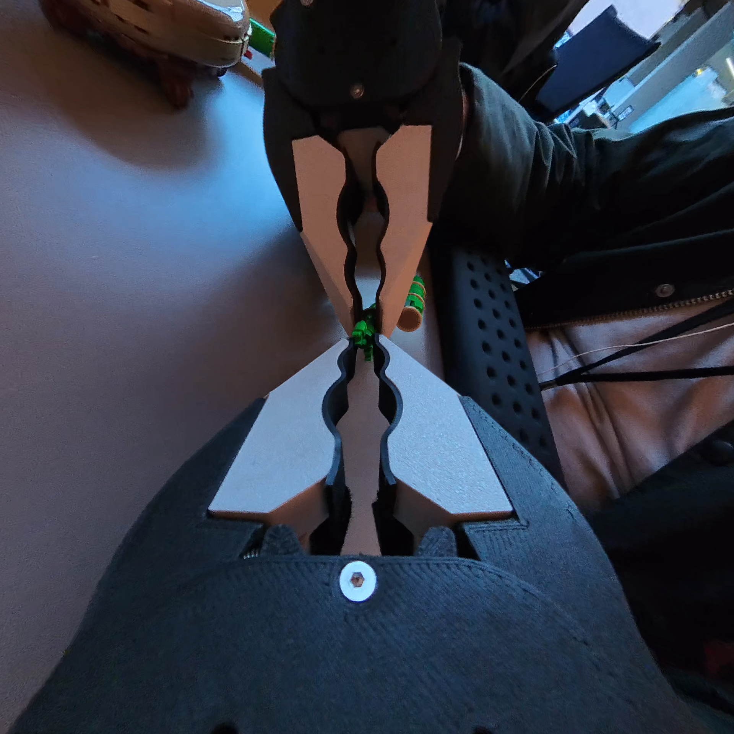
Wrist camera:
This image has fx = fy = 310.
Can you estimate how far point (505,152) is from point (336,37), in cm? approx 19.7 centimeters
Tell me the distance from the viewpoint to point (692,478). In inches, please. Depth: 8.9 inches.
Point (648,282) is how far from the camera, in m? Roughly 0.283 meters.
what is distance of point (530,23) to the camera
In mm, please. About 724 millimeters from the camera.
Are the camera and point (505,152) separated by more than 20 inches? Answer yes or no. no
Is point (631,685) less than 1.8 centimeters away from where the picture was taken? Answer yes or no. no
